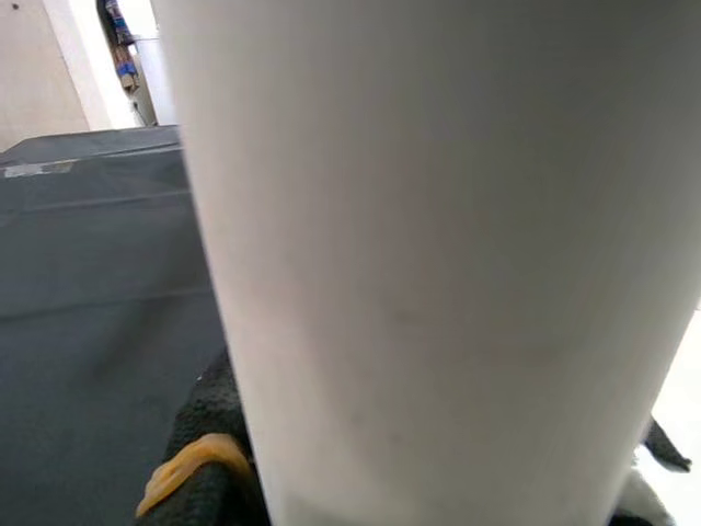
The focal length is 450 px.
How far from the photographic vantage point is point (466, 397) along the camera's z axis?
55mm

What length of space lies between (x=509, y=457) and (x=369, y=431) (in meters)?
0.020

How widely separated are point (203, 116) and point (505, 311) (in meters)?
0.041

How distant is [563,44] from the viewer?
39 mm

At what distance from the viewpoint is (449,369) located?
0.054m

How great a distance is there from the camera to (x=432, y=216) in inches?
1.81

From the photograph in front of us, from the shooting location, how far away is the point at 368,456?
6.2cm

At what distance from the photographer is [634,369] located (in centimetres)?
5.7

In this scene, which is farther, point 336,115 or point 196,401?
point 196,401

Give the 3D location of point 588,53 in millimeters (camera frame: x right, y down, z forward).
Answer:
(22, -19, 40)

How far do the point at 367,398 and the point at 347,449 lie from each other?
0.034 ft

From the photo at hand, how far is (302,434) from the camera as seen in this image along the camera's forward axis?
0.206 ft

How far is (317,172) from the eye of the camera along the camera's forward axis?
1.82 inches

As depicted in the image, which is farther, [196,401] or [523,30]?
[196,401]

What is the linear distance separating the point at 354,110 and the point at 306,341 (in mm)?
29

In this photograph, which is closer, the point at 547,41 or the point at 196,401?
the point at 547,41

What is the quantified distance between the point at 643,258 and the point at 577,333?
0.037ft

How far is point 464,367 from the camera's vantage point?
53mm

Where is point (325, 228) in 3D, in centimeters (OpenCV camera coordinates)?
(-0.3, -0.3, 4.8)

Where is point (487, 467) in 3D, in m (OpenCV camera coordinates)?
(0.020, 0.030, 0.061)
